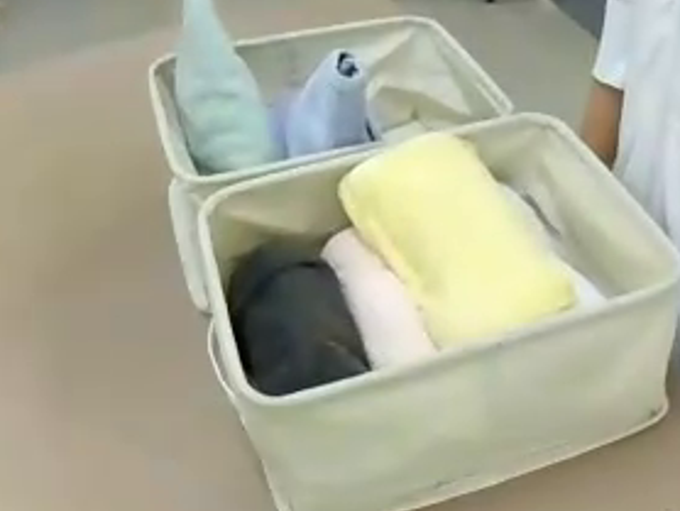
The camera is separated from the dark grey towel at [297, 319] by 587 mm.
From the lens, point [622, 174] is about 705 mm away.
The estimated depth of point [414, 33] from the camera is 853 mm.
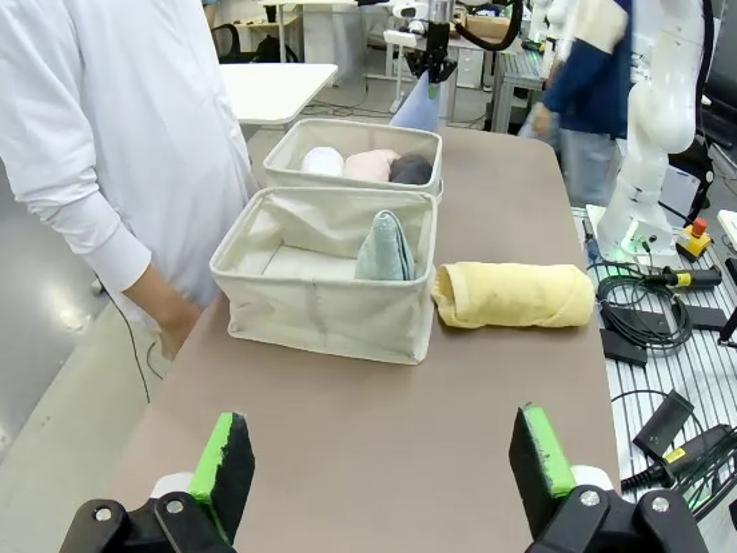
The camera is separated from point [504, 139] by 1188 mm.
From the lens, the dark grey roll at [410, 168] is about 868 mm away.
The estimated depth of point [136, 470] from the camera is 494 mm.
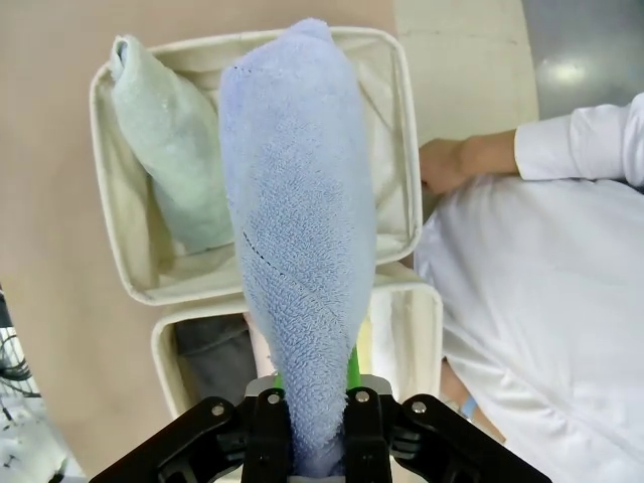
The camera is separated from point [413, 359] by 404 mm.
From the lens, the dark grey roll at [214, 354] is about 361 mm away.
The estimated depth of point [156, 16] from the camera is 348 mm.
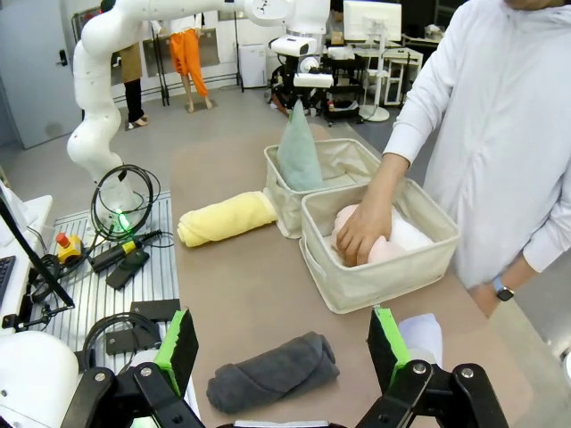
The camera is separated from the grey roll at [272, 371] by 457 mm.
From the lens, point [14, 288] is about 723 mm away.
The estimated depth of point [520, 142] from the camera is 465 mm.
